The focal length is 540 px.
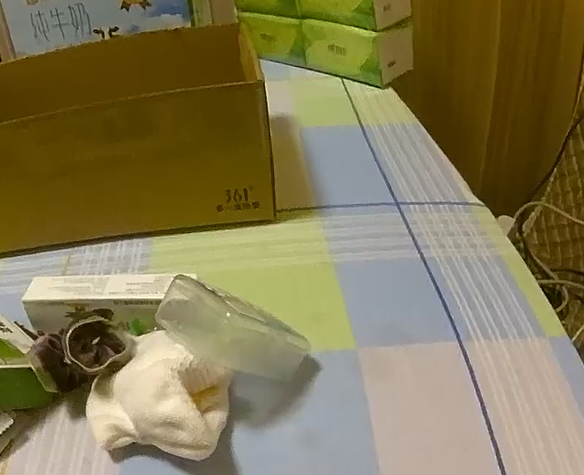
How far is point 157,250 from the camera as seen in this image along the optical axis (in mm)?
451

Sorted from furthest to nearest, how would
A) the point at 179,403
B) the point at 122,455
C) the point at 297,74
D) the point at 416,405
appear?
1. the point at 297,74
2. the point at 416,405
3. the point at 122,455
4. the point at 179,403

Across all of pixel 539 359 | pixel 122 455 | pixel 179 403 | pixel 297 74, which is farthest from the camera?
pixel 297 74

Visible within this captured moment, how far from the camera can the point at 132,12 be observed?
0.67m

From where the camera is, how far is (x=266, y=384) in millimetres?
329

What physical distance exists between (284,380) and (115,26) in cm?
57.0

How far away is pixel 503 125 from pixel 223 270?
0.77 m

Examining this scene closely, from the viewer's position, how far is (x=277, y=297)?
0.40 meters

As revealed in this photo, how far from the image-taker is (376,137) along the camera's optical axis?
613mm

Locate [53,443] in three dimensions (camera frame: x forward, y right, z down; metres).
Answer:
(0.288, -0.141, 0.121)

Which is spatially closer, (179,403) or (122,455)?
(179,403)

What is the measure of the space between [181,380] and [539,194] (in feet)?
3.35

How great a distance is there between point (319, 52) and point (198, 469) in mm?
636

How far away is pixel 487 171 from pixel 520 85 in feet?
0.62

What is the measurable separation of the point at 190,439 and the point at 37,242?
11.20 inches

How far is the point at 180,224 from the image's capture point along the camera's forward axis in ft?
1.52

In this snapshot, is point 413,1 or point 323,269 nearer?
point 323,269

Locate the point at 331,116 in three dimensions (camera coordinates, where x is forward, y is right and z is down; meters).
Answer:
(0.661, 0.052, -0.148)

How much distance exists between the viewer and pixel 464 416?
308 mm

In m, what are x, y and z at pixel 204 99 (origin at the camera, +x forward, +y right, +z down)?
(0.401, -0.061, -0.105)

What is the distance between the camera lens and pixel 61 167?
1.356 feet

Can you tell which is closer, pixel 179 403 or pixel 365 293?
pixel 179 403

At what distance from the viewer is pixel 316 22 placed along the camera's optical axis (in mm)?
739
